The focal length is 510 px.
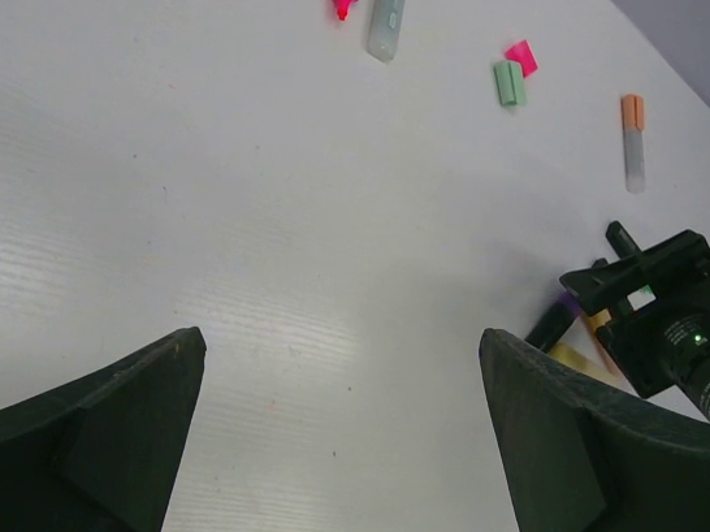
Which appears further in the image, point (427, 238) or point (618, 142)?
point (618, 142)

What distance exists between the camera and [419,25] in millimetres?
431

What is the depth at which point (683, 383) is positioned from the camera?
0.345 metres

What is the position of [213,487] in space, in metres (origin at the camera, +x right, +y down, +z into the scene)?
(-0.083, 0.130, 0.295)

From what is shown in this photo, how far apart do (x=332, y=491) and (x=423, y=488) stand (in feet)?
0.268

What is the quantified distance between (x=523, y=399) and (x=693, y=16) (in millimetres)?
714

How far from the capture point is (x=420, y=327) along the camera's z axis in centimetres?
39.7

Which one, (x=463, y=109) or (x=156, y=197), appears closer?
(x=156, y=197)

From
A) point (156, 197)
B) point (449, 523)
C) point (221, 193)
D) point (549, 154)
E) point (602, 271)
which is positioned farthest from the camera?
point (549, 154)

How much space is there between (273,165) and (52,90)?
0.129m

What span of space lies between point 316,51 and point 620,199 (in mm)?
409

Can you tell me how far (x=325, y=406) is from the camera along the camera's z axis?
1.121 feet

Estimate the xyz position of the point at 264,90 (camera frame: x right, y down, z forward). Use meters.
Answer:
(-0.060, -0.116, 0.342)

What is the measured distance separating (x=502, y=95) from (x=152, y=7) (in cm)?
31.1

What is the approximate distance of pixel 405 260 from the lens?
394 mm

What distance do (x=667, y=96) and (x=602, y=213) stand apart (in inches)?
10.07

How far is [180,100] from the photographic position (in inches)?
12.18

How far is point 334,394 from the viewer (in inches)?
13.65

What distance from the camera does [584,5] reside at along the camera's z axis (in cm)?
58.3

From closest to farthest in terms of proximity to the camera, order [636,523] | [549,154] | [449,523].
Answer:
[636,523], [449,523], [549,154]

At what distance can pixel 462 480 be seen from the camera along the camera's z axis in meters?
0.403

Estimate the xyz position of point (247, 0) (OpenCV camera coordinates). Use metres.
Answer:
(-0.071, -0.176, 0.342)

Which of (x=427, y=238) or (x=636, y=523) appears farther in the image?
(x=427, y=238)
